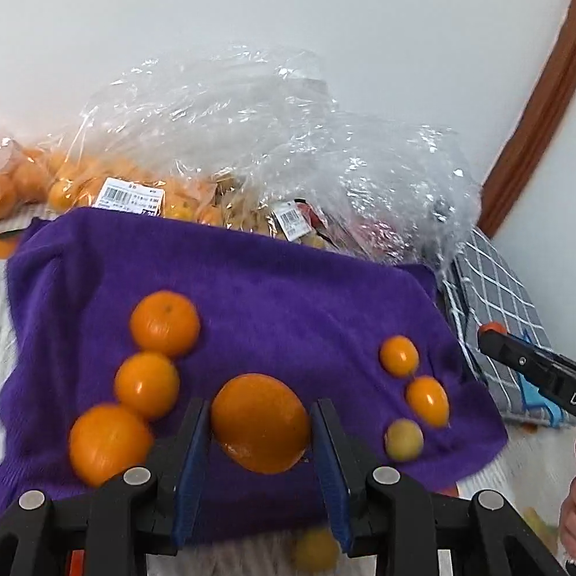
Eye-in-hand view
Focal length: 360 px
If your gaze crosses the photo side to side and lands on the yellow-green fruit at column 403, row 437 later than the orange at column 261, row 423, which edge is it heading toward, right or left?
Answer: right
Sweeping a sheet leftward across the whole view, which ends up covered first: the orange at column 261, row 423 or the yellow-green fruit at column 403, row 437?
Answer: the yellow-green fruit
